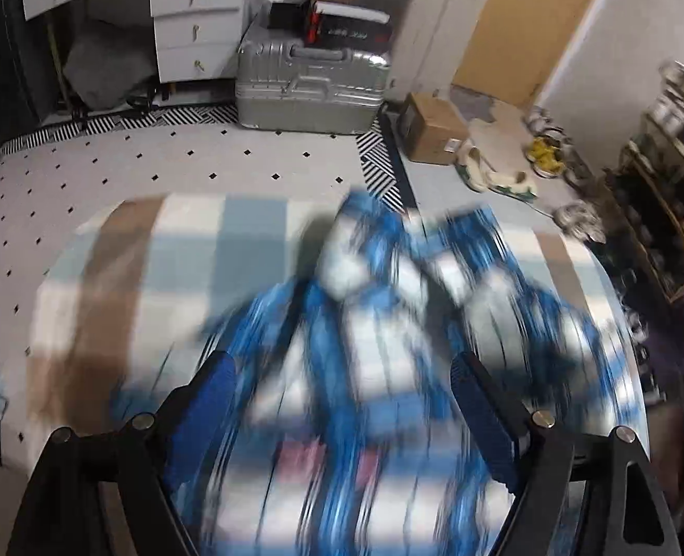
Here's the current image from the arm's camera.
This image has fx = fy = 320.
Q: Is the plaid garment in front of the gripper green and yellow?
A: No, it is blue and white.
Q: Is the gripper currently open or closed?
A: It is open.
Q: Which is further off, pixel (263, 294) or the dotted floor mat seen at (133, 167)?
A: The dotted floor mat seen at (133, 167)
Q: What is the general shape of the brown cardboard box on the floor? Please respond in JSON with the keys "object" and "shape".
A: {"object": "brown cardboard box", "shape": "rectangular"}
